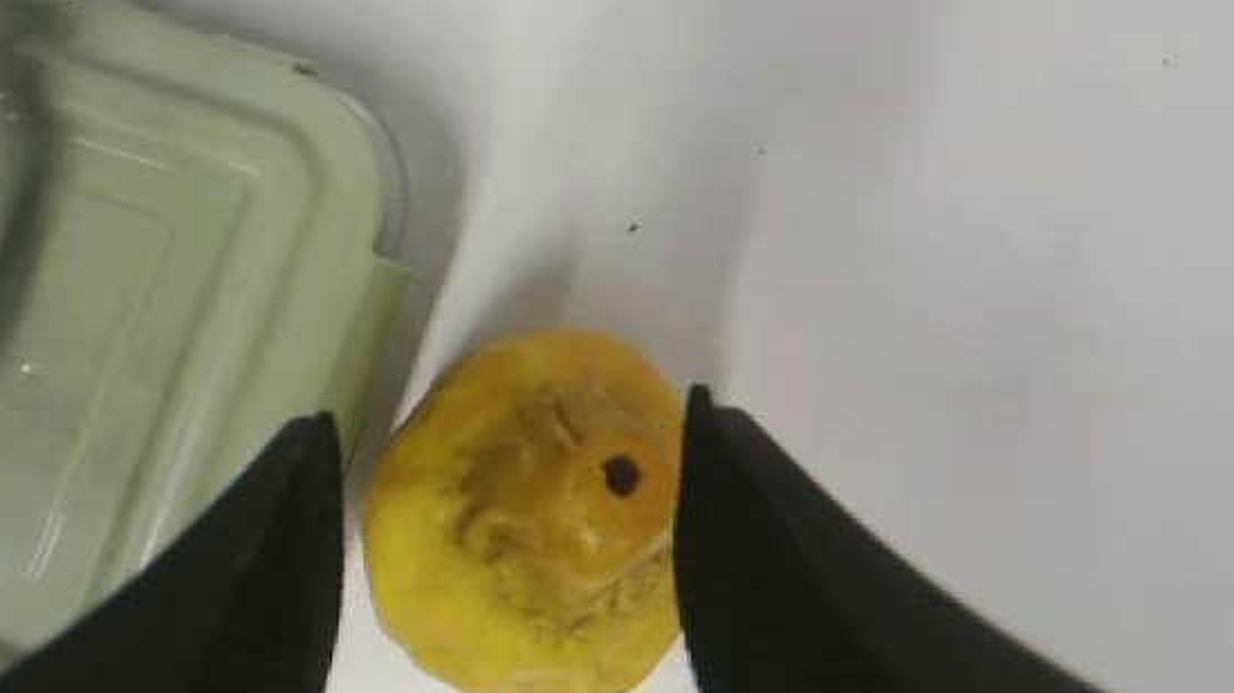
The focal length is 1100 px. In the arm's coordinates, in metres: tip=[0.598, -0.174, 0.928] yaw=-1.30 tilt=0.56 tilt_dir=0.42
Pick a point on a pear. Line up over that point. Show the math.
Pear: pixel (526, 521)
Spot straight below the gripper: (536, 444)
Gap right in the picture ≈ -0.003 m
Gap up in the picture ≈ -0.013 m
Picture right, in the arm's axes = (cos(yaw), sin(yaw)) = (cos(-1.30), sin(-1.30)) = (0.267, -0.964)
Picture up, in the arm's axes = (-sin(yaw), cos(yaw)) = (0.964, 0.267)
Move = gap right × picture right + gap up × picture up = -0.003 × (0.267, -0.964) + (-0.013) × (0.964, 0.267) = (-0.013, -0.001) m
Target = tip + move = (0.598, -0.174) + (-0.013, -0.001) = (0.585, -0.175) m
Length of the move = √((-0.013)² + (-0.001)²) = 0.013 m
Lined up already (within 0.02 m)? 0.013 < 0.02, so yes
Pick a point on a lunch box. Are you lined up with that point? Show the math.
Lunch box: pixel (90, 355)
Spot straight below the gripper: (536, 444)
Gap right in the picture ≈ -0.085 m
Gap up in the picture ≈ 0.015 m
Picture right, in the arm's axes = (cos(yaw), sin(yaw)) = (cos(-1.30), sin(-1.30)) = (0.267, -0.964)
Picture up, in the arm's axes = (-sin(yaw), cos(yaw)) = (0.964, 0.267)
Move = gap right × picture right + gap up × picture up = -0.085 × (0.267, -0.964) + 0.015 × (0.964, 0.267) = (-0.008, 0.086) m
Target = tip + move = (0.598, -0.174) + (-0.008, 0.086) = (0.590, -0.088) m
Length of the move = √((-0.008)² + 0.086²) = 0.086 m
Lined up (within 0.02 m)? 0.086 ≥ 0.02, so no
